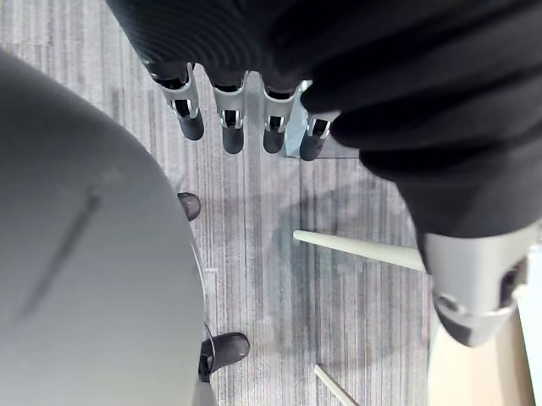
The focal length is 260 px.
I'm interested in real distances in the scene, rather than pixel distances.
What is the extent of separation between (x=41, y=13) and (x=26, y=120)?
0.743 meters

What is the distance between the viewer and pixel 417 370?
0.723 metres

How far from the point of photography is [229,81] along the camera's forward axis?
0.339ft

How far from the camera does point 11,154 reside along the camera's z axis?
0.240 ft

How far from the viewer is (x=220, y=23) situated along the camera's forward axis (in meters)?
0.064

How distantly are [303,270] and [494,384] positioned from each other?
43.2cm

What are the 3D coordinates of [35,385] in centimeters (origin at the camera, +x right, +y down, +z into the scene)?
(-7.0, 5.1, 7.2)

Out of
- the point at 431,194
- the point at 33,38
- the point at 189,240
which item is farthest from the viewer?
the point at 33,38

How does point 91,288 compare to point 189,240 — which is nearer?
point 91,288

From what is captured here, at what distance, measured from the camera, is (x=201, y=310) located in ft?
0.488

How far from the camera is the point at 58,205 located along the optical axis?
8.3cm

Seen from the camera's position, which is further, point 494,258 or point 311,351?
point 311,351

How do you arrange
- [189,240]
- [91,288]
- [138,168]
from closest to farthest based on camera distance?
[91,288], [138,168], [189,240]

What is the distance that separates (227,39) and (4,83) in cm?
7.1

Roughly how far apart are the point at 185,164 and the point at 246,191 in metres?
0.153

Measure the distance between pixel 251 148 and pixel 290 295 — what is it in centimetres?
38.1

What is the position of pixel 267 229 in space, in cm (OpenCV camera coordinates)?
(-2.7, 4.7, 63.2)

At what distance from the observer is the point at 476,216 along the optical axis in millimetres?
60

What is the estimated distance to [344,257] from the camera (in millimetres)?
684

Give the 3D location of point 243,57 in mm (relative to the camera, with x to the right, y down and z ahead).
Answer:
(-10, -43, 72)

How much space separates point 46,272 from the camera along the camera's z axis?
0.258 feet

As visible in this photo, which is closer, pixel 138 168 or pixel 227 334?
pixel 138 168

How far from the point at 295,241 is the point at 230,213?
0.581 feet
